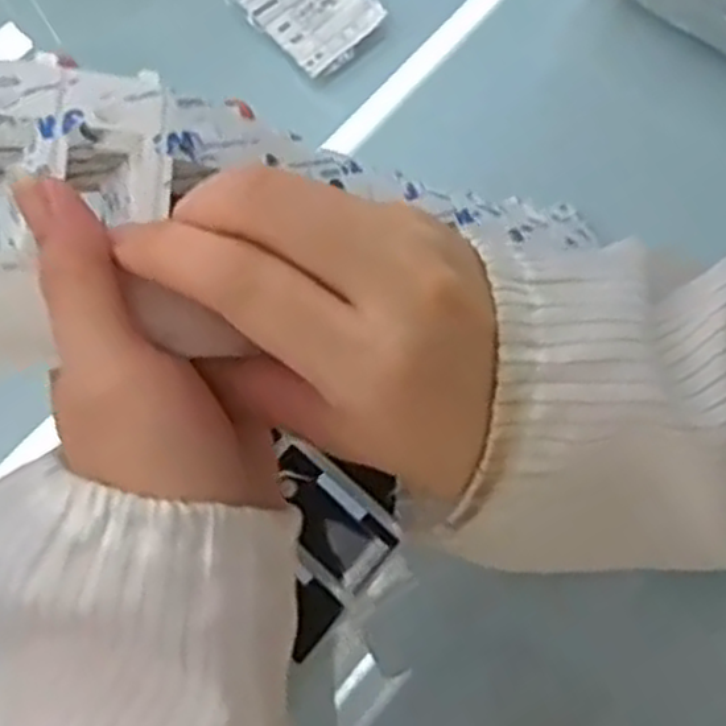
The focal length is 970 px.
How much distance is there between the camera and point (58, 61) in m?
0.263

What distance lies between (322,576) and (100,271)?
199 mm

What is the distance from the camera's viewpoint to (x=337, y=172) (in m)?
0.323

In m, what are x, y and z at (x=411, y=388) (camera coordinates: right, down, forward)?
(0.011, 0.005, 0.230)

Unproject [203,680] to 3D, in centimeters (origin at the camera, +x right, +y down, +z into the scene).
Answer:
(-3.7, 7.2, 23.8)

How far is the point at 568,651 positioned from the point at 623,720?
0.117 feet

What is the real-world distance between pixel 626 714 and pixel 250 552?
281 mm

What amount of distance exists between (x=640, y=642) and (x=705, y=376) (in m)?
0.237

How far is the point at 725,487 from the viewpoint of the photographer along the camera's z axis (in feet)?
0.922

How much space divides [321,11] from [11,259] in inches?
10.59

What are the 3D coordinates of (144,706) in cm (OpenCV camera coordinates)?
(-5.2, 7.9, 24.2)

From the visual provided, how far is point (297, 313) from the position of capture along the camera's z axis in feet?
0.761

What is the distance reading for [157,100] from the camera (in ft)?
0.888

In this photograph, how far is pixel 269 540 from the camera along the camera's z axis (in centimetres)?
26.2

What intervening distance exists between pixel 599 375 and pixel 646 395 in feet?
0.044

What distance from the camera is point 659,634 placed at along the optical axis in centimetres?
47.2

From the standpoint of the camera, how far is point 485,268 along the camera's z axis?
26.3 cm

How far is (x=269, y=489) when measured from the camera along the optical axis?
281mm
